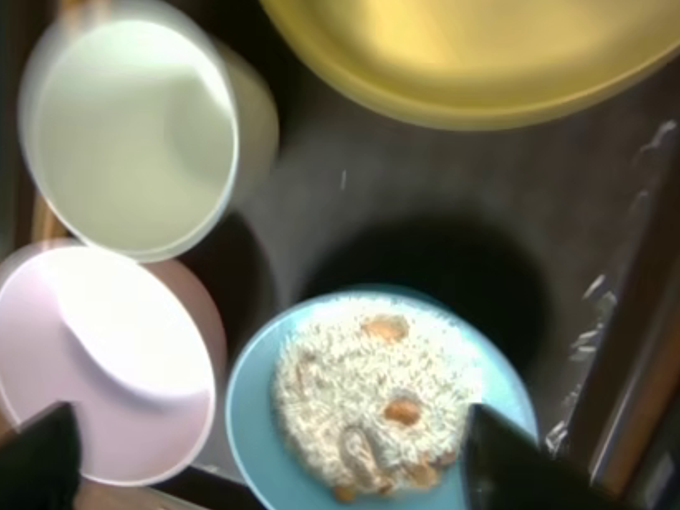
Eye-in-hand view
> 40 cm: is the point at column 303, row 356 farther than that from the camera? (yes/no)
no
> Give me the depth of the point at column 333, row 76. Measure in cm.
About 21 cm from the camera.
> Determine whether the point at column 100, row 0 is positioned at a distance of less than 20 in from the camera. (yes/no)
yes
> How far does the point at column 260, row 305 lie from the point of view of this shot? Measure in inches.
The depth is 10 in.
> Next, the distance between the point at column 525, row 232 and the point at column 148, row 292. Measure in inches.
That's roughly 7 in.
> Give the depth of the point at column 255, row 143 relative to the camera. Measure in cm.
Estimated at 19 cm.
